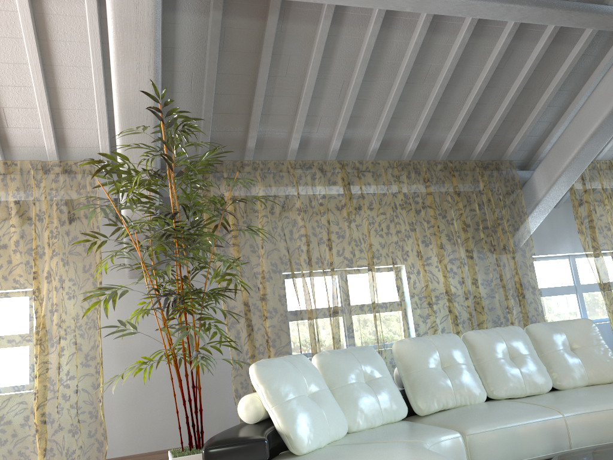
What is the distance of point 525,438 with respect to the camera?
8.26 feet

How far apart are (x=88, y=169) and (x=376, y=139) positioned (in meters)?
8.09

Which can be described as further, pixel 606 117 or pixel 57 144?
pixel 606 117

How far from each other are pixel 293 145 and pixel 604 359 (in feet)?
10.2

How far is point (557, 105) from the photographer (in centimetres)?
559

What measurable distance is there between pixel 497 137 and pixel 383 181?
501 centimetres

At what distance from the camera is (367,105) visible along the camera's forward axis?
499cm

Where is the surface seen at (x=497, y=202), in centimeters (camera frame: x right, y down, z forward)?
(401, -57, 1112)

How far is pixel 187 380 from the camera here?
11.0 ft

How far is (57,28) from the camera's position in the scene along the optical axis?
378 centimetres

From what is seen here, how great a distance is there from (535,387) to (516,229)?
328 inches

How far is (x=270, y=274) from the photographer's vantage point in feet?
32.4

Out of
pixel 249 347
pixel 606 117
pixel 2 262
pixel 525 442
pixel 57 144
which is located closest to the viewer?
pixel 525 442

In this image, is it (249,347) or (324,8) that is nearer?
(324,8)

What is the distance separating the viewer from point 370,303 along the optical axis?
1038 centimetres

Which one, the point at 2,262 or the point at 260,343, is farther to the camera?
the point at 2,262

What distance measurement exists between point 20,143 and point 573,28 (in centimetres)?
498

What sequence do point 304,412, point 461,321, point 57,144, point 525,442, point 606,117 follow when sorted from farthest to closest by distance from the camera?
1. point 461,321
2. point 606,117
3. point 57,144
4. point 525,442
5. point 304,412

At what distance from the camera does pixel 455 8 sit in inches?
161

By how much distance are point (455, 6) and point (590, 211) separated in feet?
45.7

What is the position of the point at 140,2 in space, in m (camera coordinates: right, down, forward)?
(-0.99, -1.37, 3.19)

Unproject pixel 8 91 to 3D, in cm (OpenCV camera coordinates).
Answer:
(-228, -106, 407)

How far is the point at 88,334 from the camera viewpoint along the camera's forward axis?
10.9 metres
